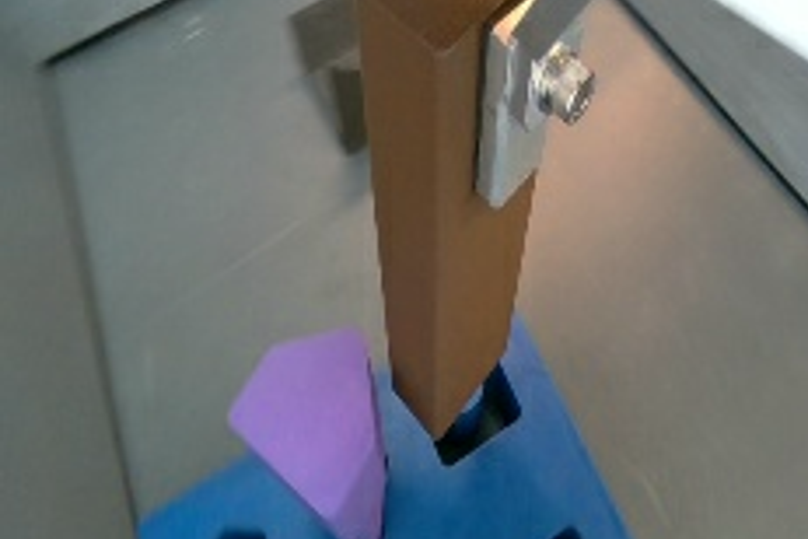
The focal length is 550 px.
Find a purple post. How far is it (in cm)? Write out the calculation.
Pixel: (309, 411)
Edges: (263, 458), (380, 436)
Apparent span = √((380 − 263)² + (458 − 436)²) = 119 px
Real span ≈ 4.4 cm
Depth = focal length × real span ÷ apparent span = 550 × 4.4 ÷ 119 = 20.3 cm
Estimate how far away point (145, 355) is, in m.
0.387
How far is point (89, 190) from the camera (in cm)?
44.8
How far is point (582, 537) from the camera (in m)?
0.282
